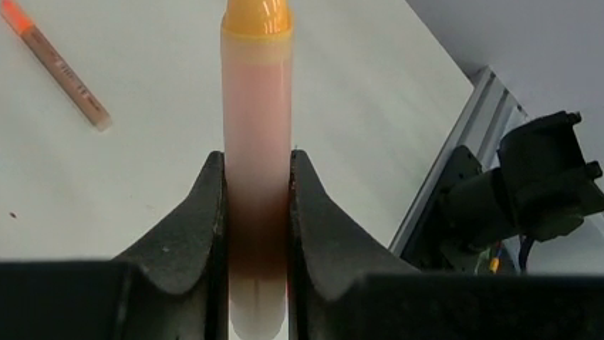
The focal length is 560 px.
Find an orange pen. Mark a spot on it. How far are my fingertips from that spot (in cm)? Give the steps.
Where the fingertips would meet: at (259, 163), depth ≈ 14.9 cm
Orange pen: at (257, 34), depth ≈ 10.4 cm
Forward = object depth - fingertip depth = 10.4 - 14.9 = -4.5 cm
Right of the fingertips ≈ 0.0 cm
Down from the fingertips ≈ -2.9 cm
Total distance = sqrt(forward^2 + right^2 + down^2) = sqrt((-4.5)^2 + 0.0^2 + (-2.9)^2) = 5.4 cm
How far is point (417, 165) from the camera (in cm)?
56.1
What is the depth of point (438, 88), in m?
0.668
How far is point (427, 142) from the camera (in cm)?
59.4
